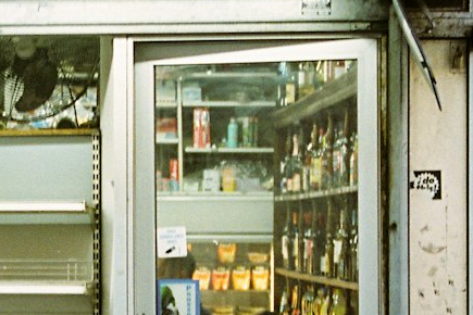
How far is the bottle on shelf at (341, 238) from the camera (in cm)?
630.9
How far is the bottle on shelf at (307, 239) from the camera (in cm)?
640.2
